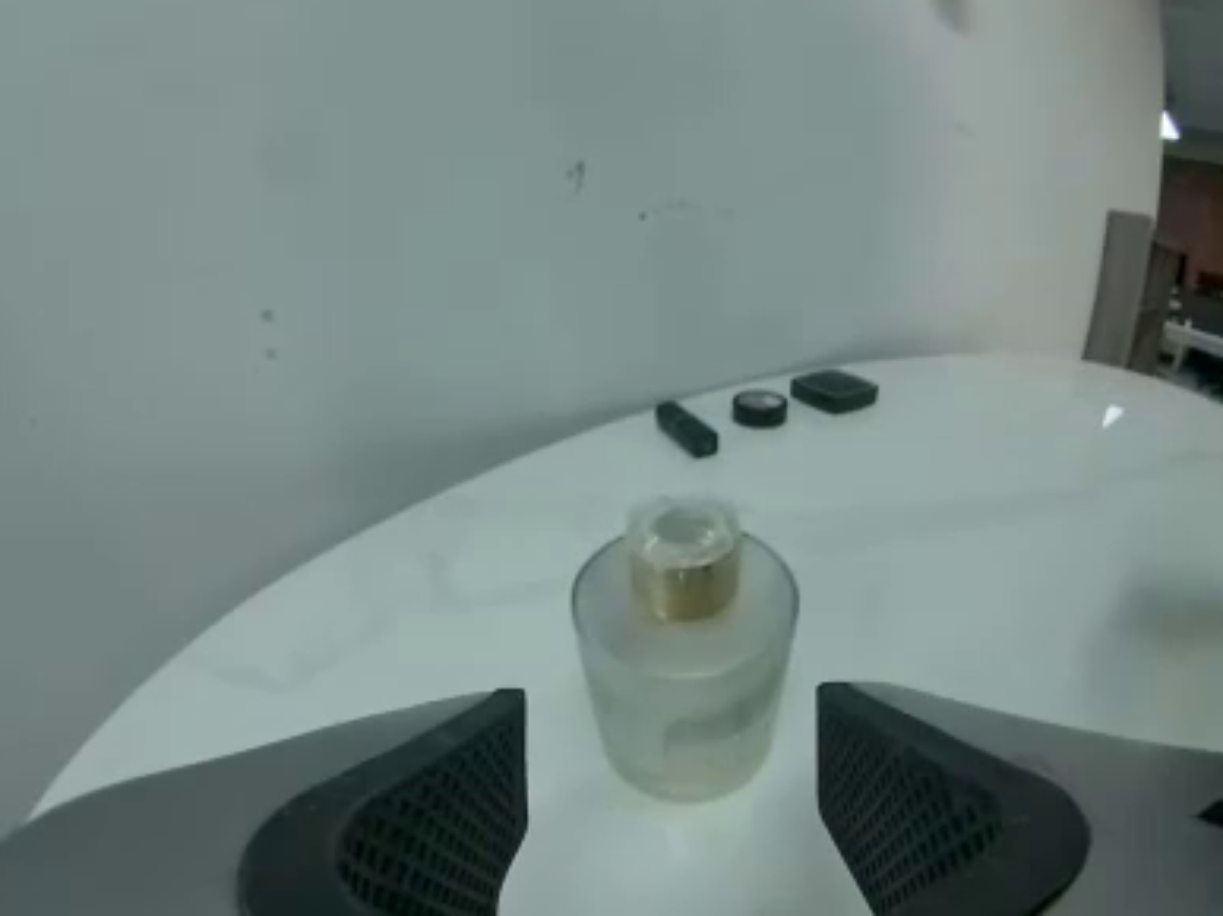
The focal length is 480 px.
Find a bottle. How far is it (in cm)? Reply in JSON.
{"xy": [684, 668], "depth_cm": 11.5}
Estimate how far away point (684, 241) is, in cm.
40.8
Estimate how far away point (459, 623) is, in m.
0.22
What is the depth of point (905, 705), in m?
0.07
